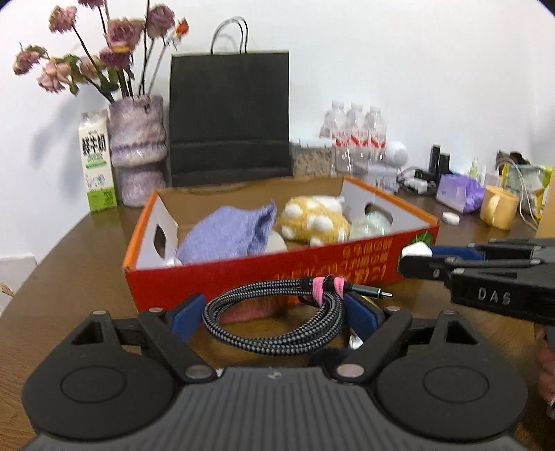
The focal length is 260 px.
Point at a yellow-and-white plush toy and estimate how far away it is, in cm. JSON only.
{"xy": [315, 220], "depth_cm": 32.4}
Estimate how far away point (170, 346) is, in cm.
7.0
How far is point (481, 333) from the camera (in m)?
0.190
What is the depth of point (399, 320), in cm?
8.6
